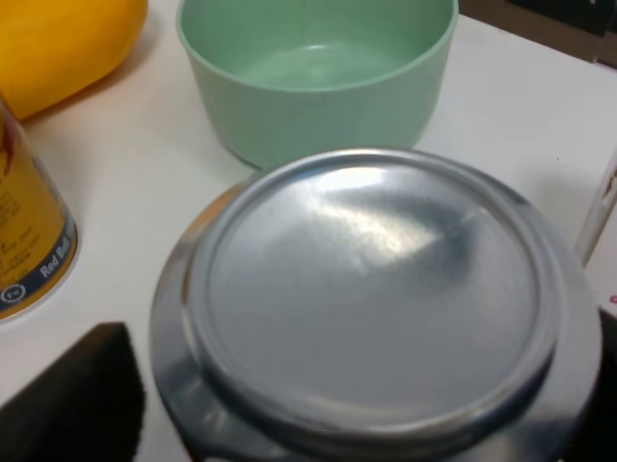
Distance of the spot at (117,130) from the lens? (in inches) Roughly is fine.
11 in.
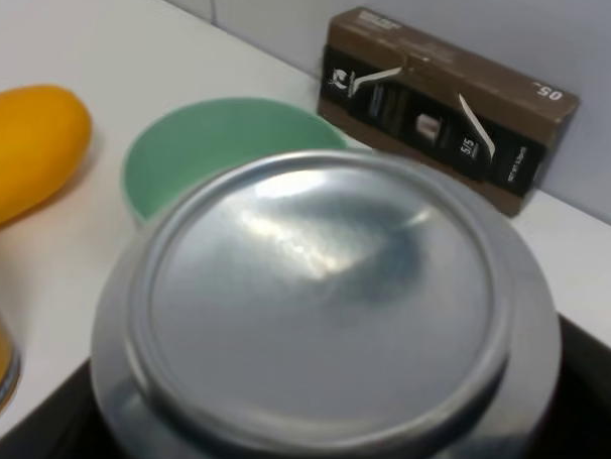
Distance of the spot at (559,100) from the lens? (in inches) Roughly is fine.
12 in.
